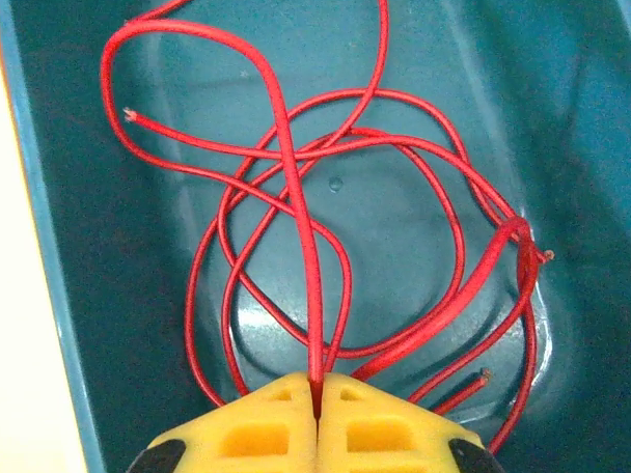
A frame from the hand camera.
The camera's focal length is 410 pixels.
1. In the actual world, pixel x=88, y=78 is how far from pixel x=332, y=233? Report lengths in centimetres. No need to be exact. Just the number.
11
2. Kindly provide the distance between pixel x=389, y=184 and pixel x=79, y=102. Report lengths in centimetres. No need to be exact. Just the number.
12
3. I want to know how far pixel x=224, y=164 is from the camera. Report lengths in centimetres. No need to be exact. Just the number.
17
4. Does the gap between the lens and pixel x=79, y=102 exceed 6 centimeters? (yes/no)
yes
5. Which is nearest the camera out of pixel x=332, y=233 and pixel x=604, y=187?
pixel x=604, y=187
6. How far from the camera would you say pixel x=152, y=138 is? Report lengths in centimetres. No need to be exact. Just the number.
17
